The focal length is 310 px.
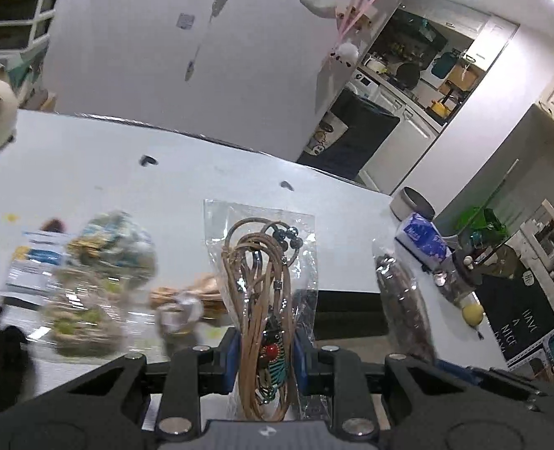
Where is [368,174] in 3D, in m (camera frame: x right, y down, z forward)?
(0.763, -0.439, 2.514)

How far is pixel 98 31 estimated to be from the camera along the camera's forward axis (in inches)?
30.68

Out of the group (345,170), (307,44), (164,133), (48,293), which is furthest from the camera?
(345,170)

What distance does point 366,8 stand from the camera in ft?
3.008

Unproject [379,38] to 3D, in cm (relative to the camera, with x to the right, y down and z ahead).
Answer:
(114.2, -211.3, 287.6)

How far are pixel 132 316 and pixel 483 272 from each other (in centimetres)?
189.5

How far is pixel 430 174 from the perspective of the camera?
1.930 m

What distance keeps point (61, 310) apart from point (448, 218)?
83.17 inches

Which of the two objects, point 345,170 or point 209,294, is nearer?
point 209,294

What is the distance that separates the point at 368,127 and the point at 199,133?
78.5 centimetres

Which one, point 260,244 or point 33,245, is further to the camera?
point 33,245

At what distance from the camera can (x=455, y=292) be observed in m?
0.576

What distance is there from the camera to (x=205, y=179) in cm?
48.7

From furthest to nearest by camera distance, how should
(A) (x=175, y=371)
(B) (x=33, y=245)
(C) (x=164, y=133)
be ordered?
1. (C) (x=164, y=133)
2. (B) (x=33, y=245)
3. (A) (x=175, y=371)

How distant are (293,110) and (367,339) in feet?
3.413

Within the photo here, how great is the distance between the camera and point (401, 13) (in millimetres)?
2367

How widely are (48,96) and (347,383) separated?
1.267 m

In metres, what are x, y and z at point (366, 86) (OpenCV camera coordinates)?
(0.837, -1.323, 2.647)

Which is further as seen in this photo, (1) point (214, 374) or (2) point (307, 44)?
(2) point (307, 44)

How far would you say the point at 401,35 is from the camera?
2818 millimetres

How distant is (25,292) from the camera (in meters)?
0.221

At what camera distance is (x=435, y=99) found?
7.898 ft

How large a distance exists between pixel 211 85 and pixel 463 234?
1.714 m
